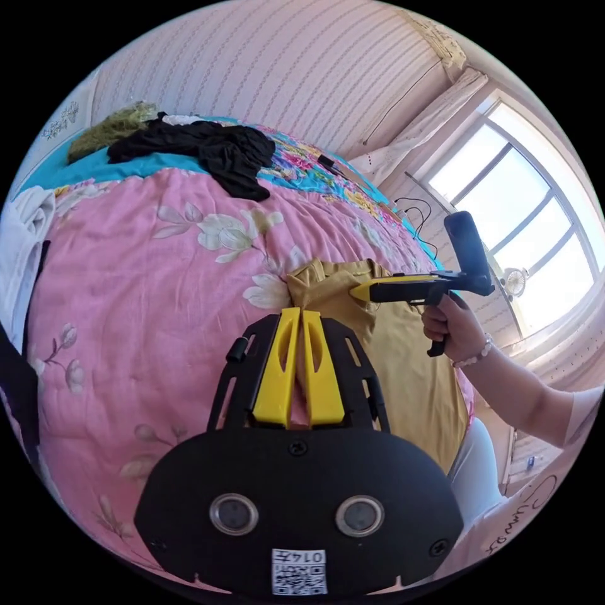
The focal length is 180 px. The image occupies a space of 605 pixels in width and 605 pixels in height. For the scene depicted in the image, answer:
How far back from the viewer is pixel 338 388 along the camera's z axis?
0.07 m

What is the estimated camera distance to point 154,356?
0.379 feet

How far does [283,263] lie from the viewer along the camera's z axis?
24.9cm

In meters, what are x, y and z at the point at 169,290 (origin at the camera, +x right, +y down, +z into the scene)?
(-0.136, -0.018, 0.148)

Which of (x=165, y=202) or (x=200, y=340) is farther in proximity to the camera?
(x=165, y=202)

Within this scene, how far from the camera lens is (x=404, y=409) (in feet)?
0.73

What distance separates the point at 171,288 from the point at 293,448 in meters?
0.18

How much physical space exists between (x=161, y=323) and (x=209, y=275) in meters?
0.07

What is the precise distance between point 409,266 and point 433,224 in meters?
1.28

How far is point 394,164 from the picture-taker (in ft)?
4.06

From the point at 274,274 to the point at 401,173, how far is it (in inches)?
78.05

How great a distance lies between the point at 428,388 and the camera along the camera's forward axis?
271 mm

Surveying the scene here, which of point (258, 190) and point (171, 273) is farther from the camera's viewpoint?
point (258, 190)

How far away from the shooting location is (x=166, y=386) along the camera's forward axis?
0.11m

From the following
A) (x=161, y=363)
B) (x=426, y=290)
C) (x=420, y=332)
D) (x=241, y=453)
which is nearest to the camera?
(x=241, y=453)

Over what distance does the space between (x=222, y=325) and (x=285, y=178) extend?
1.598 feet

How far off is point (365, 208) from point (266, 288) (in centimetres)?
64.3

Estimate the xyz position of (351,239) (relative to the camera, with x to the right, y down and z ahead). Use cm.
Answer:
(10.4, -15.3, 36.5)

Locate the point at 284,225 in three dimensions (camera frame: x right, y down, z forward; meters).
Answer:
(-0.034, -0.142, 0.281)

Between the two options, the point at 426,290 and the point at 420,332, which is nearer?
the point at 426,290

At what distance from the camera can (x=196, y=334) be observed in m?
0.15

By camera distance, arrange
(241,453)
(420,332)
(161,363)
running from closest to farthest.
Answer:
(241,453), (161,363), (420,332)

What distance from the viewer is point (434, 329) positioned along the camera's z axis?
19.5cm
